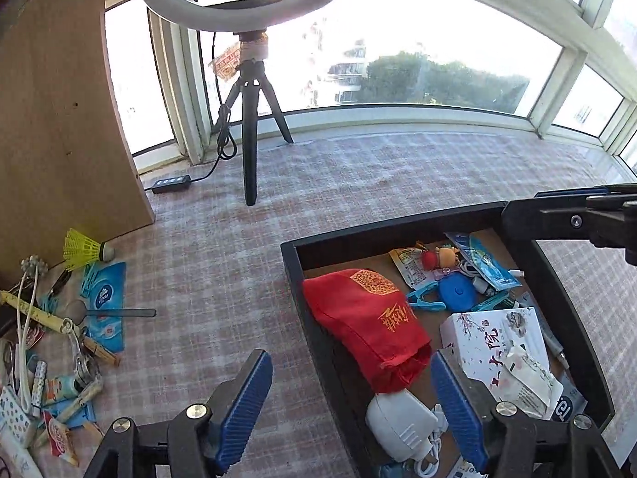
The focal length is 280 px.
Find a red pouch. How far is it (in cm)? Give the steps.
Position in the image: (357, 305)
Opposite edges: (332, 273), (416, 376)
Span in the image = √((416 − 332)² + (376 − 273)²) = 133 px
Physical span ≈ 11.3 cm
Distance = focal length × physical span ÷ span in the image = 280 × 11.3 ÷ 133 = 23.8 cm
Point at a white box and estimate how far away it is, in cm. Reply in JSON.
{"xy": [480, 338], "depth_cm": 25.3}
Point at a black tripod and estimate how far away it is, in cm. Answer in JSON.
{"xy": [250, 68], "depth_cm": 24.0}
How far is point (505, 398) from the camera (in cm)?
21.4
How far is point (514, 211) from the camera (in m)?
0.110
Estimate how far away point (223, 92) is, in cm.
34.2
